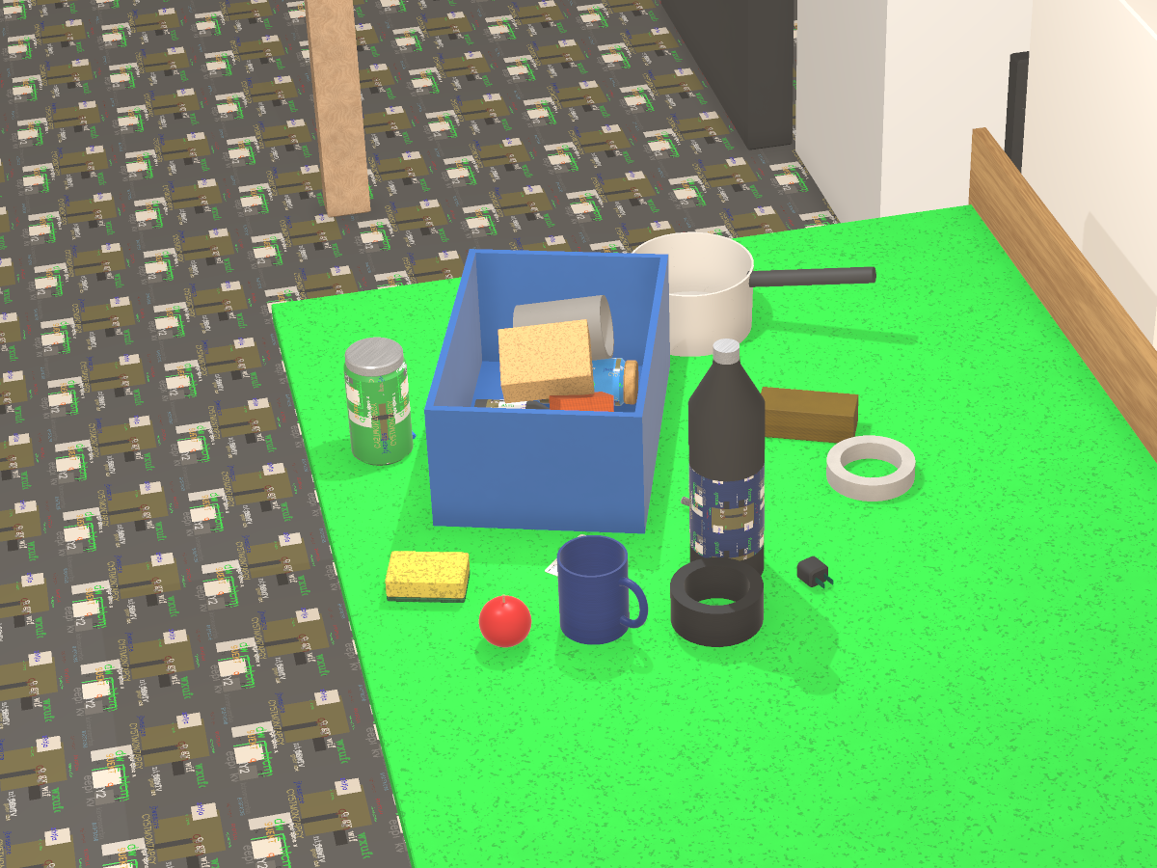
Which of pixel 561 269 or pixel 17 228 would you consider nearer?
pixel 561 269

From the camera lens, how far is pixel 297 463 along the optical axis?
15.164 ft

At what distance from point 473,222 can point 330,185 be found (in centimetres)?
28.8

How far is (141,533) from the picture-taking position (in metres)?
4.47

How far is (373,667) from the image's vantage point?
309.4 cm

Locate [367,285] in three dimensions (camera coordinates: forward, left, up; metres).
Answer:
(5.104, 0.396, 0.278)

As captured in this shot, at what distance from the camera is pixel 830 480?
3357mm

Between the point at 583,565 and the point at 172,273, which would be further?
the point at 172,273

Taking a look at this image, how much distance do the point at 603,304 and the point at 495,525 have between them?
35.3 centimetres

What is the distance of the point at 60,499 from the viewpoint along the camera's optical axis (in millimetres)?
4557

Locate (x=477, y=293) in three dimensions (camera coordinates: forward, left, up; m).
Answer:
(3.559, 0.132, 0.184)

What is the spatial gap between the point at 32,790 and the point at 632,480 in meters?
1.20

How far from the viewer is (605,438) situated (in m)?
3.22

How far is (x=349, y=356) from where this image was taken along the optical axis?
3367 mm

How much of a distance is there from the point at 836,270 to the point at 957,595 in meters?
0.57

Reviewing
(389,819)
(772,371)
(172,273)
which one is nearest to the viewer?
(772,371)

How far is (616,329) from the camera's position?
357.0cm
